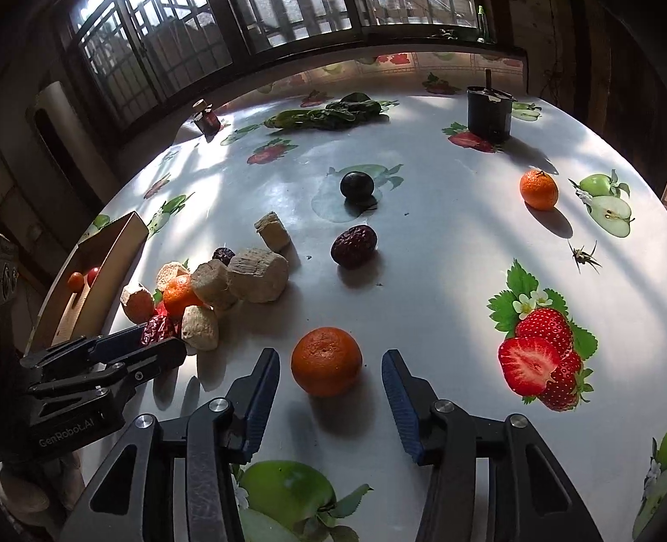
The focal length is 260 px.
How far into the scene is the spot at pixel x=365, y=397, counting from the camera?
Approximately 11.4 cm
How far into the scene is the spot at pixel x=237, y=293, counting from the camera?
Approximately 15.2 cm
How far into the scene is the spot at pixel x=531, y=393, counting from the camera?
Approximately 9.0 cm
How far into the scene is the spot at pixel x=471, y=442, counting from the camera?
Approximately 5.5 cm
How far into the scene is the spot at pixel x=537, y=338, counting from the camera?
Approximately 10.6 cm
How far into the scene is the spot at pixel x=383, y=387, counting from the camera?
Approximately 11.5 cm
